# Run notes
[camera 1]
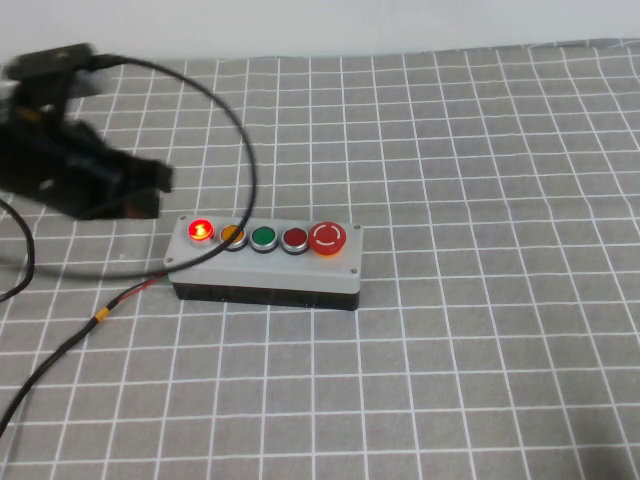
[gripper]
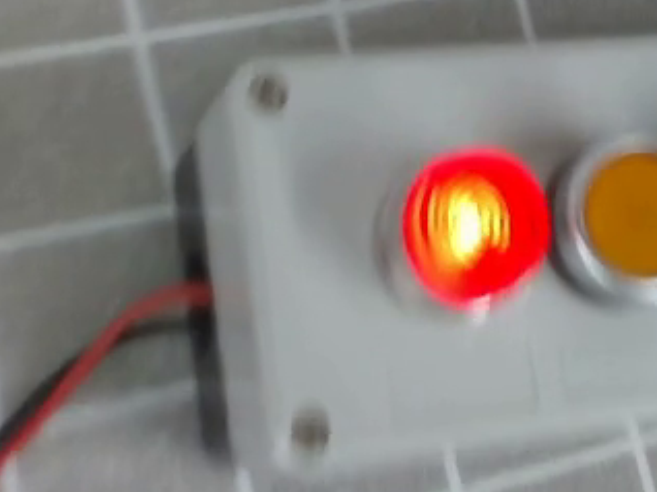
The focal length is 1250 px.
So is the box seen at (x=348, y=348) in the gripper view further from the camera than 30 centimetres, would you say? No
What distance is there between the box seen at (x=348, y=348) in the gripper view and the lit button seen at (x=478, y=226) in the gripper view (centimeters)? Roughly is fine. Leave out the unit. 3
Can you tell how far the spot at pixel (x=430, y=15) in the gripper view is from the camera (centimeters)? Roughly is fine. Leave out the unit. 31
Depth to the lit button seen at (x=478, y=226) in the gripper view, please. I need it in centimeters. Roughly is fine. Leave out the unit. 21
